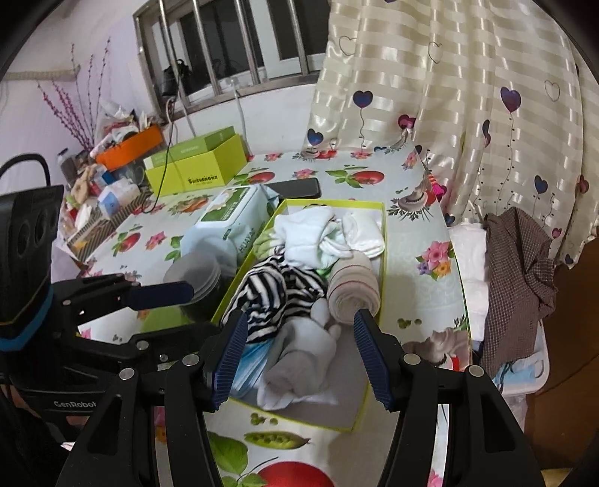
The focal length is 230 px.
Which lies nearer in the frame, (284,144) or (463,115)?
(463,115)

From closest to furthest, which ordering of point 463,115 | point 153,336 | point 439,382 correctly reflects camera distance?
point 439,382
point 153,336
point 463,115

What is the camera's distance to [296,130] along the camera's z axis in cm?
57.6

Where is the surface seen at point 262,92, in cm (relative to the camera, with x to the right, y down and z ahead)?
(-9.9, -41.3, 52.6)

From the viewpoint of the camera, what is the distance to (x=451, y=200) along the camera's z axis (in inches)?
19.38

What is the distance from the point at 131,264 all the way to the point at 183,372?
41.6 centimetres

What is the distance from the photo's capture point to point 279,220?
229 millimetres

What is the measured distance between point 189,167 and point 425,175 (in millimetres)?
525

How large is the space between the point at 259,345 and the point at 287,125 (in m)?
0.566

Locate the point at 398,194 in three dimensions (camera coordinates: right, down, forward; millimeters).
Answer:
(173, -87, 371)

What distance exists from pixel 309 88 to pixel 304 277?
504mm

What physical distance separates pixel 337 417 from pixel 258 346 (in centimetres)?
9.1

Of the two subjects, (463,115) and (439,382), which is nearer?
(439,382)

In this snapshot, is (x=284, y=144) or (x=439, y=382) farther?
(x=284, y=144)

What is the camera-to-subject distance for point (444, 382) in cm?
6.1

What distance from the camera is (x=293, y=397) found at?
14.4 cm

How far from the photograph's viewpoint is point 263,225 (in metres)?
0.329

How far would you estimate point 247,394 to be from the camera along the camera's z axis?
0.164 meters

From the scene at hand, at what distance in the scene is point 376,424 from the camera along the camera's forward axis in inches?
5.39

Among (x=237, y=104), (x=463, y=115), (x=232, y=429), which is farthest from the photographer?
(x=237, y=104)

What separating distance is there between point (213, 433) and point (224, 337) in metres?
0.150

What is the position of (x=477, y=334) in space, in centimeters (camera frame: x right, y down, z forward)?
(36.9, 18.2, 34.1)

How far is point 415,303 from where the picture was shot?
0.217 m
